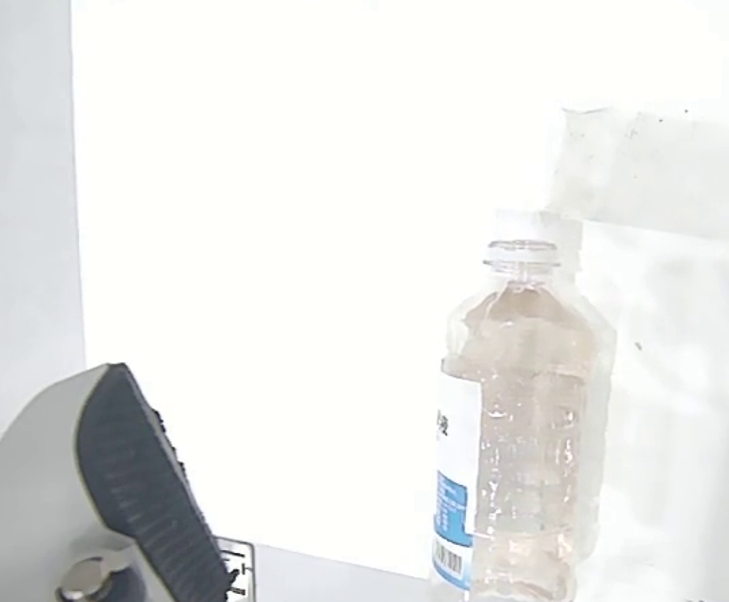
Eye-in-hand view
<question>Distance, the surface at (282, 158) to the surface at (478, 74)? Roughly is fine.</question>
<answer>10 centimeters</answer>
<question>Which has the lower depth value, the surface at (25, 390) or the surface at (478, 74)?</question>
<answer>The surface at (478, 74)</answer>
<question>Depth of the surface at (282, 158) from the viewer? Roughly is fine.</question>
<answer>33 centimeters</answer>
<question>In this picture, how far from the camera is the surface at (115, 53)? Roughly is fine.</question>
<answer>36 centimeters</answer>
